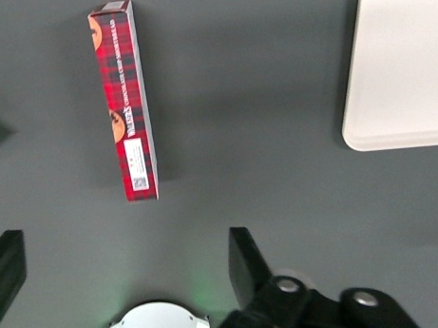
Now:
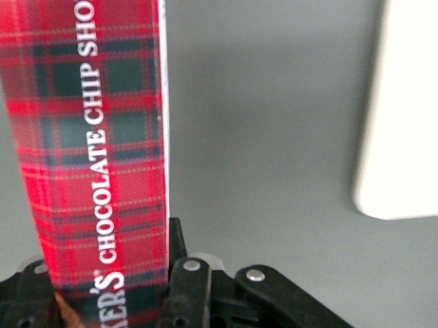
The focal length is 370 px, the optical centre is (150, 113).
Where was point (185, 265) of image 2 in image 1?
on the gripper
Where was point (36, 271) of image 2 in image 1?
on the gripper
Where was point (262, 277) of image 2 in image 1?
on the gripper
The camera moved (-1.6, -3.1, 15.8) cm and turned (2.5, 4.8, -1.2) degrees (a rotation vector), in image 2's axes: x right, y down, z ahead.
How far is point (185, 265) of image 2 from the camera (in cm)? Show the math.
Match in image 1: it moves with the camera, so can't triangulate
Estimated depth ≈ 11.5 cm
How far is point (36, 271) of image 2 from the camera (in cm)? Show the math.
Match in image 1: it moves with the camera, so can't triangulate
Estimated depth ≈ 11.4 cm
